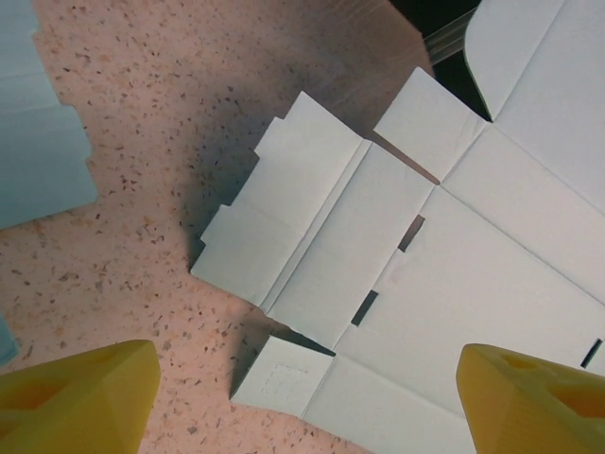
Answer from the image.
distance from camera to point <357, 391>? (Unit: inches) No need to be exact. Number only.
8
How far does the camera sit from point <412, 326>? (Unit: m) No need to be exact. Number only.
0.19
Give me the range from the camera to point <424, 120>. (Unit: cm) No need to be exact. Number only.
18
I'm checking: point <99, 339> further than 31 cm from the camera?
no
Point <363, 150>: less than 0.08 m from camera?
no
